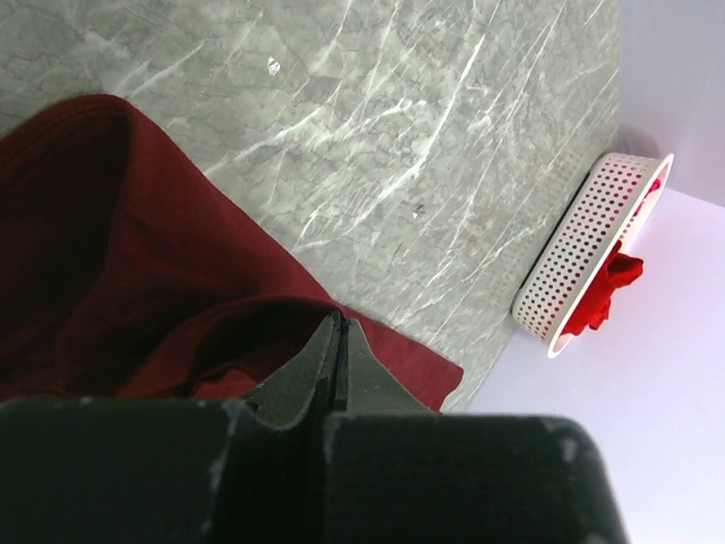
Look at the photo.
- the maroon cloth seen at x=102, y=227 depth (from camera) (inches): 6.4
- measured distance the surface at x=134, y=283 to the maroon cloth seen at x=102, y=227 (inches): 1.0
- depth difference (the surface at x=680, y=341 farther than the surface at x=43, y=226) (inches): 24.0
- camera-to-surface at x=97, y=43 distance (inches): 5.4
